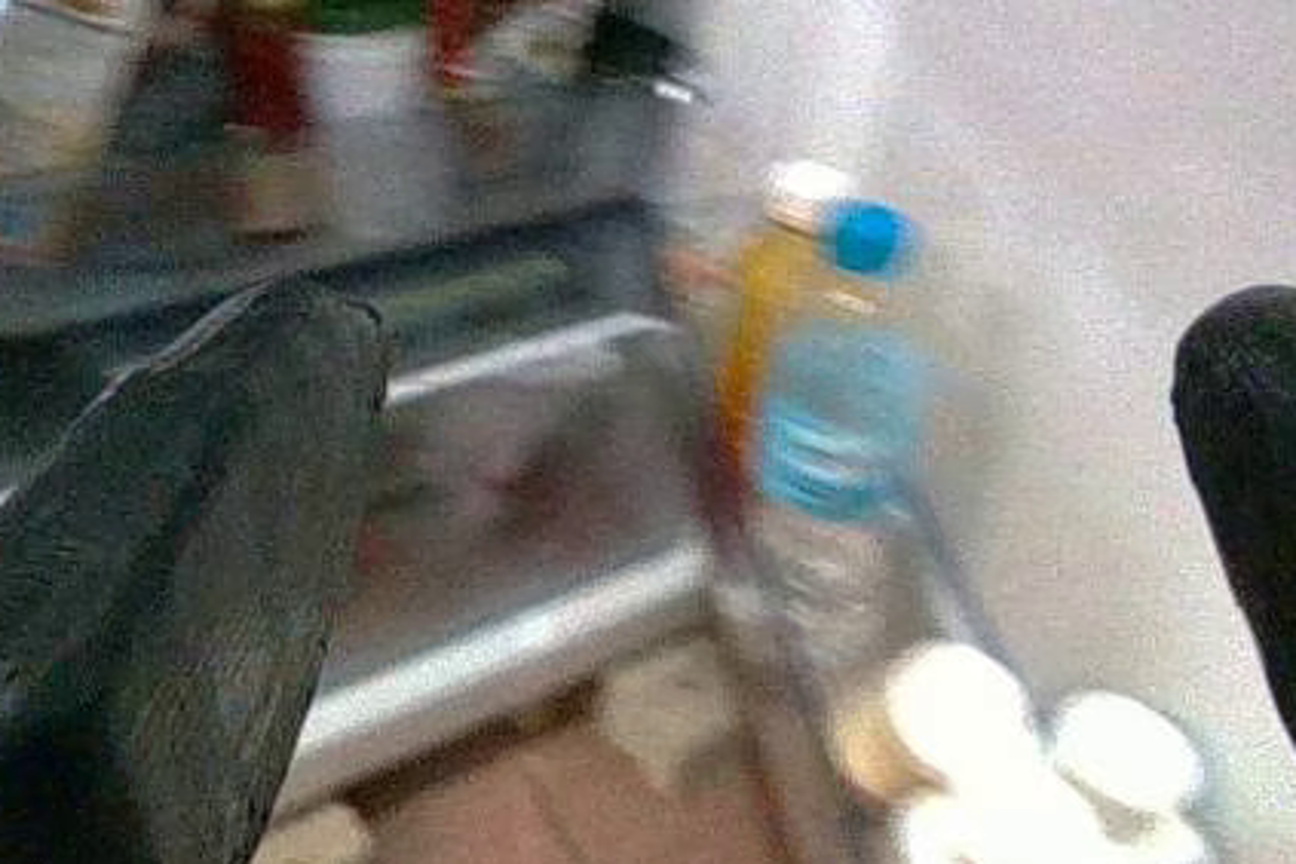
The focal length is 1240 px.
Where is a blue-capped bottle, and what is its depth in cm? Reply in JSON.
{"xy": [844, 393], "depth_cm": 46.0}
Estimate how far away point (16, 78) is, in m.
0.619
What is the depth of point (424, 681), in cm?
83.6
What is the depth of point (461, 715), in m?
0.853
